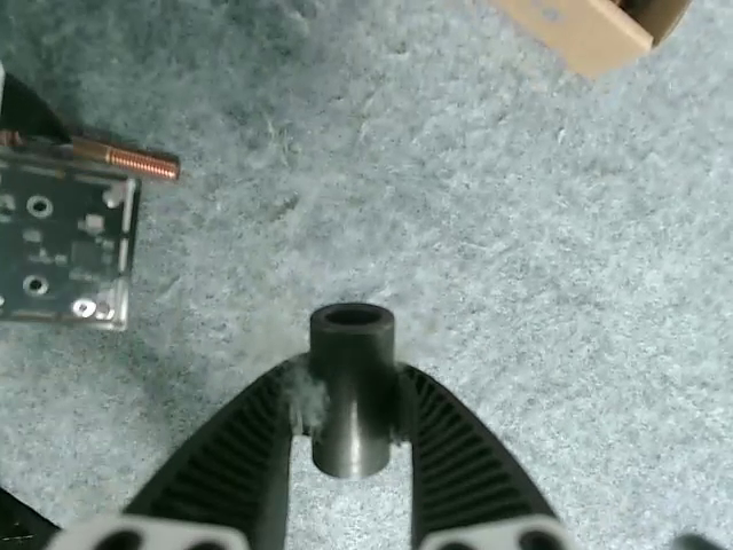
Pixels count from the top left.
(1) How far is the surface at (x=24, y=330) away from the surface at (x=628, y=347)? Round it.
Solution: approximately 30 centimetres
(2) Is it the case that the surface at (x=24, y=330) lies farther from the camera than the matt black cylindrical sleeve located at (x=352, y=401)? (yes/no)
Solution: yes
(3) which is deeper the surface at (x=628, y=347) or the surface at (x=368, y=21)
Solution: the surface at (x=628, y=347)
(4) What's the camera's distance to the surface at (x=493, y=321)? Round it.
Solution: approximately 27 centimetres
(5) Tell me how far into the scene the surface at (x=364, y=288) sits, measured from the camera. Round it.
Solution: approximately 26 centimetres
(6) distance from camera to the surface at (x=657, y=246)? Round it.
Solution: approximately 28 centimetres
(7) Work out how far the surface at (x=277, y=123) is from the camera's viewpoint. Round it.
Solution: approximately 24 centimetres
